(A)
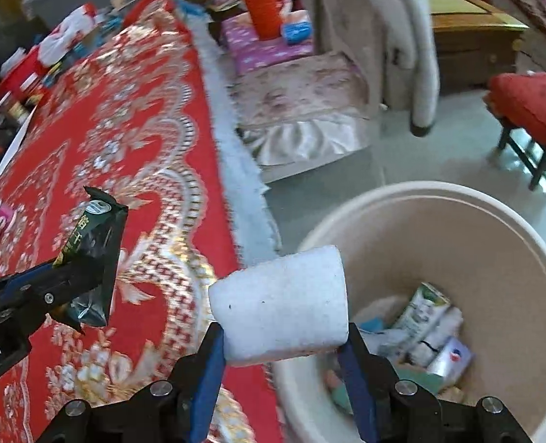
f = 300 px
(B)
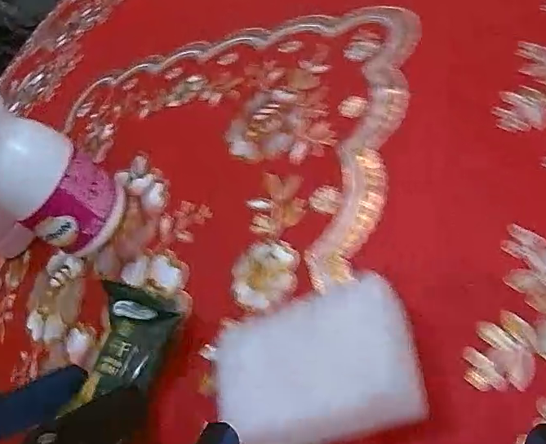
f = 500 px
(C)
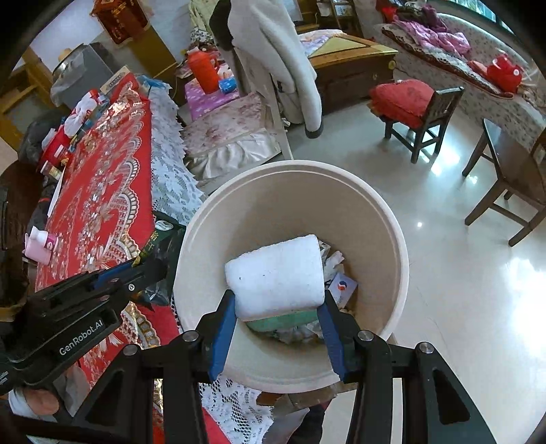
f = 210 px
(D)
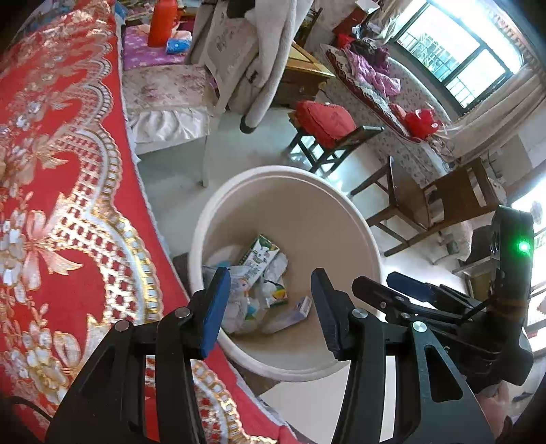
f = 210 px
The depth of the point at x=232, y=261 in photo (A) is 241 millimetres.
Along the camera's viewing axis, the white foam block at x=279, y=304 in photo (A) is 109 millimetres out.
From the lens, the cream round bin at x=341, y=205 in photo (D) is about 306 millimetres away.
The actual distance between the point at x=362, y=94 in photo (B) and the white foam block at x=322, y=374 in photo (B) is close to 143 millimetres.
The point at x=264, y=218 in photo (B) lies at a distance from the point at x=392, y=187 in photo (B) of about 56 millimetres.
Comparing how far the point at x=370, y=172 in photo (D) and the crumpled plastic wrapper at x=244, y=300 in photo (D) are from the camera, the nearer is the crumpled plastic wrapper at x=244, y=300 in photo (D).
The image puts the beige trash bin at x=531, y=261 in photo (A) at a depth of 194 millimetres.
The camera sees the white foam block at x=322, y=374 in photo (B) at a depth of 133 millimetres.
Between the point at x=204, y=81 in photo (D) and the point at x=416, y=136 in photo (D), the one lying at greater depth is the point at x=416, y=136 in photo (D).
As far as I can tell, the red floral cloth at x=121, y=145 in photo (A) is 368 millimetres from the camera.
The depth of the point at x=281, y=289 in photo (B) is 192 millimetres.
